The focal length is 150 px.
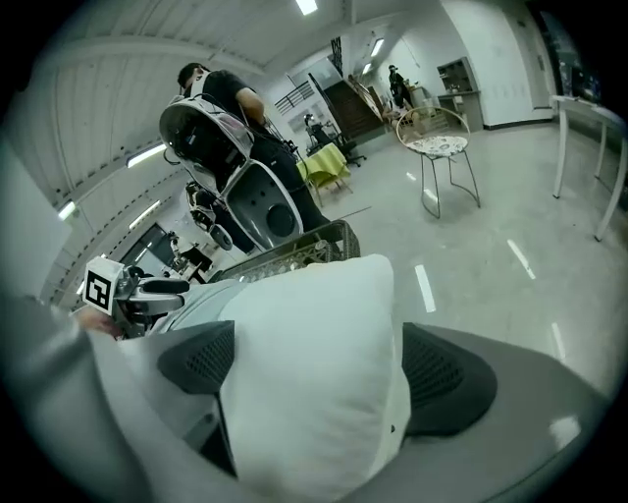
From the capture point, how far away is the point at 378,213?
4.478 feet

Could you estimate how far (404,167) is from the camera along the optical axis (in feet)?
5.516

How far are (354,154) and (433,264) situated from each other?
10.017ft

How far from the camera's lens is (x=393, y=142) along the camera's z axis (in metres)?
2.582

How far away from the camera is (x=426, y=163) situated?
1471mm

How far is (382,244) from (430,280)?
465 mm

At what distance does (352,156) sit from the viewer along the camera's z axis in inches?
112.36

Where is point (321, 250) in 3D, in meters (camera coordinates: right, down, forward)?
(0.021, -0.003, 0.343)

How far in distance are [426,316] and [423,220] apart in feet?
2.482

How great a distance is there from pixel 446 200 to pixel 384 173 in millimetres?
1156

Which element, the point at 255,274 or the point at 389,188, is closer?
the point at 255,274

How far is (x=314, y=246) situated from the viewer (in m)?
0.371

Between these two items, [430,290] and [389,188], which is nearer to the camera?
[430,290]

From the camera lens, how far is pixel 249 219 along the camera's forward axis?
0.754 metres

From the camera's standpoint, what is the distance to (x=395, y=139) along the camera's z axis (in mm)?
2518

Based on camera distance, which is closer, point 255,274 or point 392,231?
point 255,274

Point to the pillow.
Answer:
(315, 393)

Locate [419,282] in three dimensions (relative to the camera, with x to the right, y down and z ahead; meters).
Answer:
(0.625, 0.181, 0.745)
